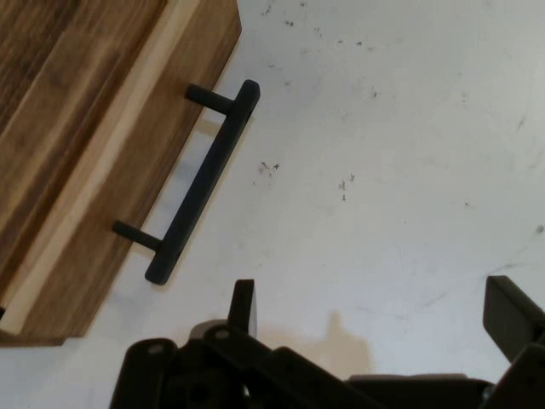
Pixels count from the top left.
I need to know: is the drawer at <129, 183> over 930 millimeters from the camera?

nope

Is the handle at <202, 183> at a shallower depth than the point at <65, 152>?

nope

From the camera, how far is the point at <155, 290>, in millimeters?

roughly 456 millimeters

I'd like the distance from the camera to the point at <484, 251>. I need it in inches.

roughly 17.4 inches

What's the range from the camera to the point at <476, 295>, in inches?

roughly 17.1 inches

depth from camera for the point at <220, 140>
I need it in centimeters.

roughly 41.2 centimeters

